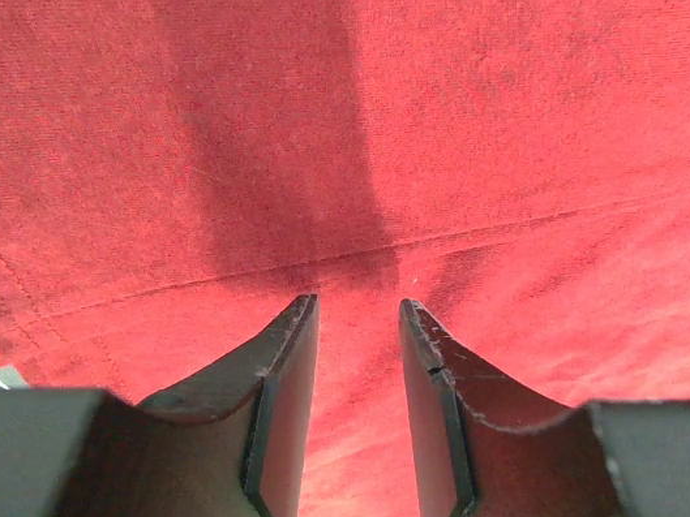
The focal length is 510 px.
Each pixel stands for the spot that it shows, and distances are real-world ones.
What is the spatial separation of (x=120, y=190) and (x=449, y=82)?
87 millimetres

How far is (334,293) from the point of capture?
0.160 m

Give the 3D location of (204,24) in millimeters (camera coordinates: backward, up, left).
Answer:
(-108, 50, 30)

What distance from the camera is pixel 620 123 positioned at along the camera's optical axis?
133mm

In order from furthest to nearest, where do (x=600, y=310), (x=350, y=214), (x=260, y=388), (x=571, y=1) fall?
(x=600, y=310) → (x=350, y=214) → (x=571, y=1) → (x=260, y=388)

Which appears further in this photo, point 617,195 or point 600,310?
point 600,310

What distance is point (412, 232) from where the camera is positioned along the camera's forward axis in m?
0.148

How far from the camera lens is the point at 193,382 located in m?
0.086

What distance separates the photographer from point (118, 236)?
138 mm

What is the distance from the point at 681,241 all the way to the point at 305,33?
138 mm

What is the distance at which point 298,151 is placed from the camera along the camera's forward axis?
128mm

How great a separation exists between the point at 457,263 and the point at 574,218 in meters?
0.038

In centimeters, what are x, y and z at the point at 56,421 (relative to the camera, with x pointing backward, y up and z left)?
(-3.6, -1.1, 2.0)

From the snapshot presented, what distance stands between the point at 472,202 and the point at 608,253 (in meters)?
0.054

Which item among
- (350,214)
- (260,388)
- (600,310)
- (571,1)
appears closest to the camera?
(260,388)

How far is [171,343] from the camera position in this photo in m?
0.165

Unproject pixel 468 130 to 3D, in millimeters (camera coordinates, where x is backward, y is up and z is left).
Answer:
(-130, 33, -32)

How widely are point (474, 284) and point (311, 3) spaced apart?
0.098 m

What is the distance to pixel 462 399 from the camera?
0.254 ft

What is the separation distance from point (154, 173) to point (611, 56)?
0.385 ft

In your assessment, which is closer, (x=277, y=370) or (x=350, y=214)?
(x=277, y=370)

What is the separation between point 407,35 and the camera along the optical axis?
0.373 ft

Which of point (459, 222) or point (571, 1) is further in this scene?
point (459, 222)
